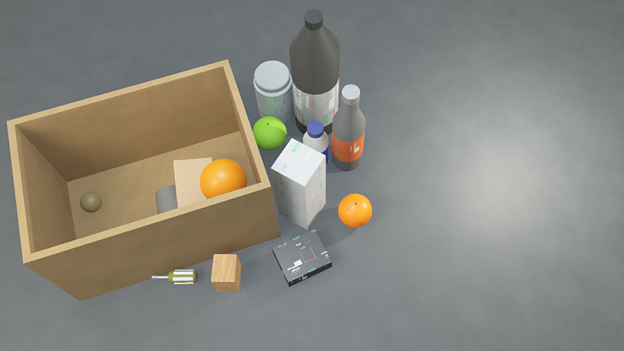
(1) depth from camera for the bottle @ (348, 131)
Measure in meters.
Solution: 1.023
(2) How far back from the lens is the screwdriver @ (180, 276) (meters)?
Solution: 1.040
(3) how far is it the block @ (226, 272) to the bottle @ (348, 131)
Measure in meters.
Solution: 0.325
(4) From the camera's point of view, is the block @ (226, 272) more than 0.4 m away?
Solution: Yes
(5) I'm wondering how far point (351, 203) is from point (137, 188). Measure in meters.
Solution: 0.425
